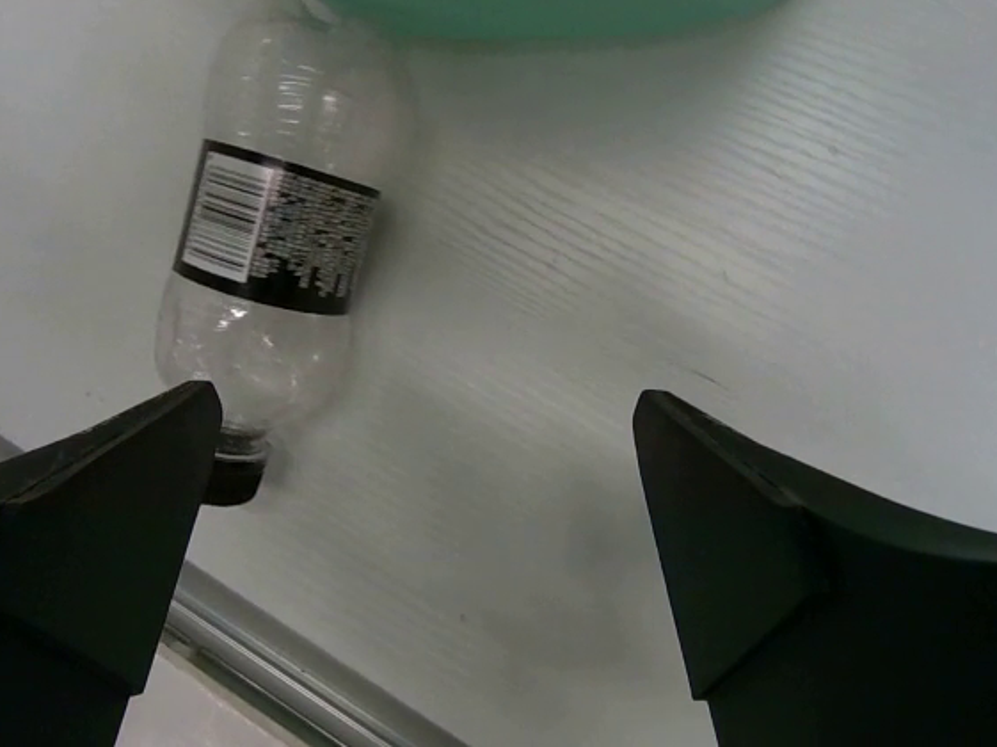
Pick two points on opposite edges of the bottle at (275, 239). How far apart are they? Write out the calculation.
Physical span ≈ 15.4 cm
Endpoints: (210, 502), (329, 24)
Span in the image = √((329 − 210)² + (502 − 24)²) = 493 px
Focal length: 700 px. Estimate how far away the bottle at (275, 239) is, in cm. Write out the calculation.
Distance = focal length × physical span ÷ span in the image = 700 × 15.4 ÷ 493 = 21.9 cm
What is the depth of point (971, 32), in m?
0.204
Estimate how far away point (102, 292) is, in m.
0.278
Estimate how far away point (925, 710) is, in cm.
6.3
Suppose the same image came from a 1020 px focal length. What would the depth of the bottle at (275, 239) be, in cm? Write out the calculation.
Distance = focal length × physical span ÷ span in the image = 1020 × 15.4 ÷ 493 = 31.9 cm
